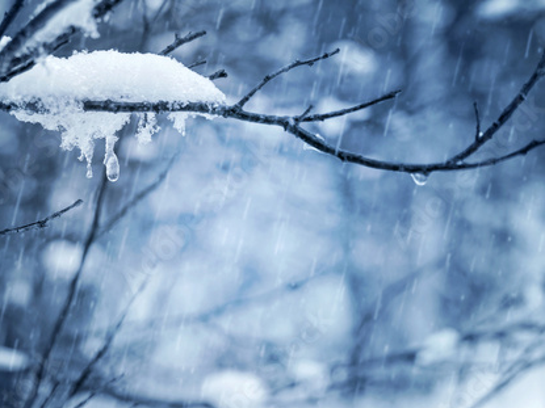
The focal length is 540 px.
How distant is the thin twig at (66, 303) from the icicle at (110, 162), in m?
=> Close to 0.239 m.
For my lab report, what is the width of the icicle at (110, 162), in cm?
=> 0.8 cm wide.
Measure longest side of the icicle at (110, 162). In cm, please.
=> 2.7 cm or so.
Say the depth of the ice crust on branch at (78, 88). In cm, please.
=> The camera is 26.4 cm from the ice crust on branch at (78, 88).
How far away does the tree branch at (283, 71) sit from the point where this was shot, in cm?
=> Close to 28.1 cm.
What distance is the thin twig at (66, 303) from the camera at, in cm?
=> Depth: 52.9 cm.
